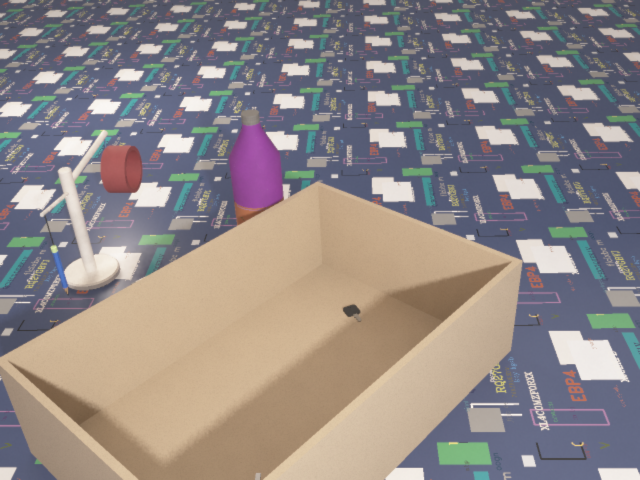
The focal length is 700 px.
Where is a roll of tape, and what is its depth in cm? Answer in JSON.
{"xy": [117, 169], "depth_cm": 134.4}
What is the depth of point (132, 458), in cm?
95.2
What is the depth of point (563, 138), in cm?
174.0
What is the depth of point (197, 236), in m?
1.43
